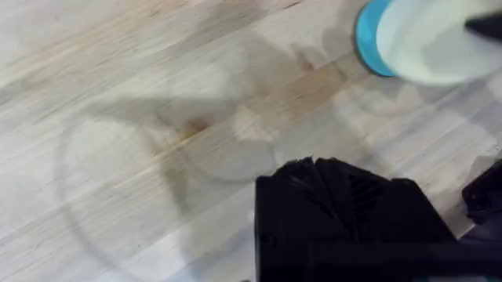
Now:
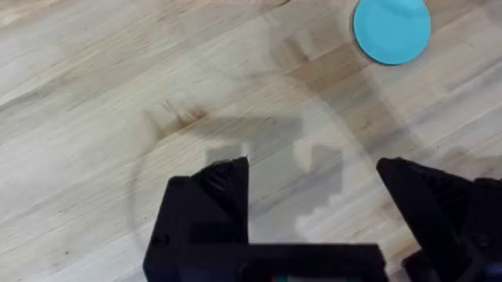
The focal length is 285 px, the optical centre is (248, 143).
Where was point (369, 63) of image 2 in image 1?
[368, 74]
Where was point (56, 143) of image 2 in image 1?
[21, 163]
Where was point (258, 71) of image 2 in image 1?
[263, 79]
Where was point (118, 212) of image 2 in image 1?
[107, 241]
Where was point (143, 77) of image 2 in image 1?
[133, 82]
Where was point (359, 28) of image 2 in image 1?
[361, 38]
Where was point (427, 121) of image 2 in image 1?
[415, 131]
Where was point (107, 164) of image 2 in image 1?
[92, 186]
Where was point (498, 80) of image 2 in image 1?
[471, 93]
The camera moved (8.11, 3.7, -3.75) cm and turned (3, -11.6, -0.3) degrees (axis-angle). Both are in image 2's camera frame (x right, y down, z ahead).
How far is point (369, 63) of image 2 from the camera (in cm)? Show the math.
Same point in image 1: (368, 74)
Lens distortion: small
With the camera's turn undone = (368, 74) rotated by (-3, 11.6, 0.3) degrees = (442, 83)
Parallax in x = 442 - 369 = 73 px
Pixels from centre = 442 - 248 = 194 px
Depth = (focal length * move right - pixels from centre * move ahead) / parallax = (285 * 8.11 - 194 * (-3.75)) / 73 = (2311.35 - (-727.5)) / 73 = 3038.85 / 73 = 41.6 cm
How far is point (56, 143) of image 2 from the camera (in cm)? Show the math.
Same point in image 1: (21, 163)
Lens distortion: small
With the camera's turn undone = (21, 163) rotated by (-3, 11.6, 0.3) degrees = (102, 174)
Parallax in x = 102 - 56 = 46 px
Pixels from centre = 102 - 248 = -146 px
Depth = (focal length * move right - pixels from centre * move ahead) / parallax = (285 * 8.11 - (-146) * (-3.75)) / 46 = (2311.35 - 547.5) / 46 = 1763.85 / 46 = 38.3 cm
